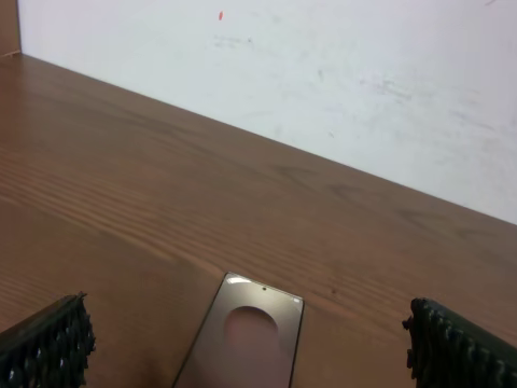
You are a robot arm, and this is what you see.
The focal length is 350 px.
Counting only the direction the gripper points, the phone at (247, 345) is ahead of the jaw tips by 12 centimeters.
To center the phone at (247, 345) on the tool axis, the gripper moves 1 centimeter left and 15 centimeters down.
